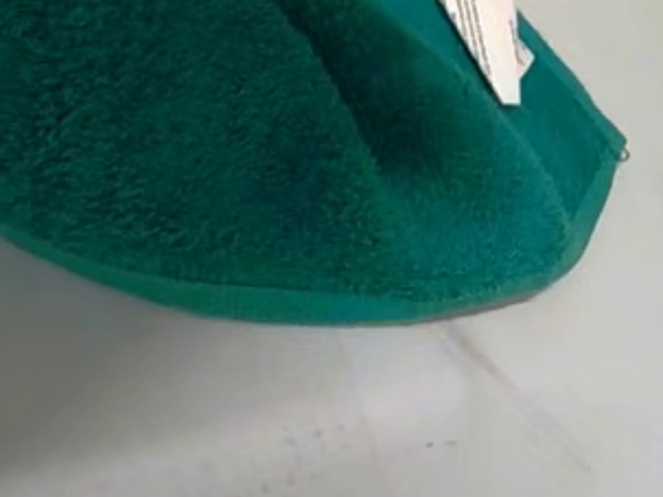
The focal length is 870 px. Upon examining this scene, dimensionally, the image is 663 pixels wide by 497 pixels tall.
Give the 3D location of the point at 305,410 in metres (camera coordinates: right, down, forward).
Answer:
(-0.006, 0.034, 0.185)

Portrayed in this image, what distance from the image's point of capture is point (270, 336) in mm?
186

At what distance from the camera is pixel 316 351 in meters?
0.19

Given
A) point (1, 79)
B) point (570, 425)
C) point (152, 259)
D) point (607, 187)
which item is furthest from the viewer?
point (607, 187)

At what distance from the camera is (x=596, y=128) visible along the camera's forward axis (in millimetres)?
318

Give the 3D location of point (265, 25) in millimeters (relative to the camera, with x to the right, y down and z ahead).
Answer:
(-13, -45, 171)

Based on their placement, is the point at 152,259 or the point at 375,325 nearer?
the point at 152,259

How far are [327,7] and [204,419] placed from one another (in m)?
0.09

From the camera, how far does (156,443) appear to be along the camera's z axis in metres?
0.16

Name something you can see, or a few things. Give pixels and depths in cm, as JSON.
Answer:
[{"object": "label", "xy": [484, 27], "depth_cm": 28.5}]

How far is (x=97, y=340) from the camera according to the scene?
0.16 meters

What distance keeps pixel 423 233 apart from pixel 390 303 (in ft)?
0.06

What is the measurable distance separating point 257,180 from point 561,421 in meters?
0.12

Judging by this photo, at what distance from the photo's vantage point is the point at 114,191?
0.488 feet

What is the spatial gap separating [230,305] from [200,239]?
0.062ft

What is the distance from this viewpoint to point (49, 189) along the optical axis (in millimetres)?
142

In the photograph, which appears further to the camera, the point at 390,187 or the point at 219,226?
the point at 390,187

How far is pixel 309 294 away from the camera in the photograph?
0.618 ft
